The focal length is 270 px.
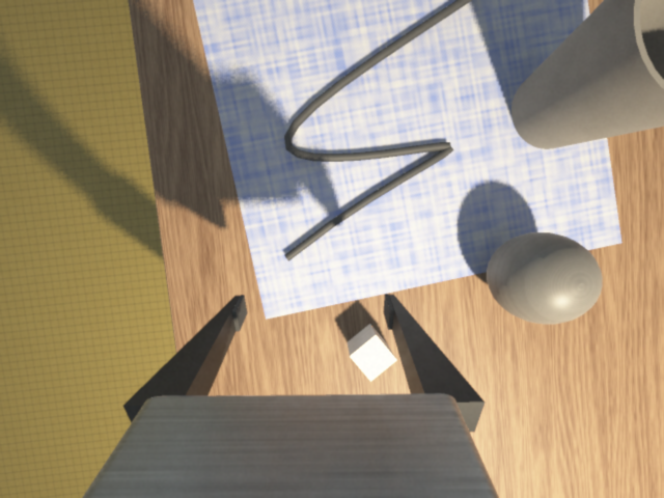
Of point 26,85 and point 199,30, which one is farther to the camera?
point 26,85

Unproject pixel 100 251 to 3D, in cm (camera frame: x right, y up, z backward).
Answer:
(-79.8, -0.9, -93.4)

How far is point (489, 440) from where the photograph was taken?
0.795 feet

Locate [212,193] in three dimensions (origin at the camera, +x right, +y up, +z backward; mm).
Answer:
(-98, 46, -223)

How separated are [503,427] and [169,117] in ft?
1.28

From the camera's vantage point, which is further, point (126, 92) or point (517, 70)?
point (126, 92)

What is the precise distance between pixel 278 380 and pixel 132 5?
1.062 feet

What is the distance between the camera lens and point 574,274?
0.549 ft

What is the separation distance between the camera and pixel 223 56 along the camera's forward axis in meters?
0.22

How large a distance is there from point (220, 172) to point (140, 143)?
93.8 centimetres

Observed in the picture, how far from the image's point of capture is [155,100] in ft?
0.71

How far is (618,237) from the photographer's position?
23.5cm

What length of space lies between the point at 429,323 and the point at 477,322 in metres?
0.04

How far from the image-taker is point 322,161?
8.65 inches

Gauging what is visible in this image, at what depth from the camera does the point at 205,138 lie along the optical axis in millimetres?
220

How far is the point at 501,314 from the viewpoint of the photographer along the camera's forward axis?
23.6cm

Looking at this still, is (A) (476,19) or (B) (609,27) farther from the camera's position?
(A) (476,19)
